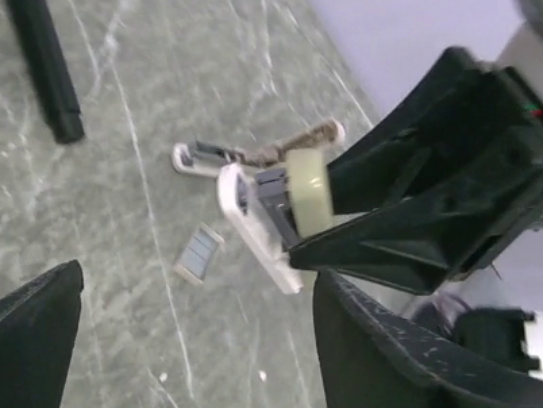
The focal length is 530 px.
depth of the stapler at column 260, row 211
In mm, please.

263

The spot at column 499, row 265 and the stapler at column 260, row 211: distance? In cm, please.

68.4

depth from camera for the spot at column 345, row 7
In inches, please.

31.8

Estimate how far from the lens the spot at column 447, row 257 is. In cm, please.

26.7

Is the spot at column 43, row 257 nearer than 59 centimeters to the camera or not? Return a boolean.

True

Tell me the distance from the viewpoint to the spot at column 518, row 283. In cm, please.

83.8

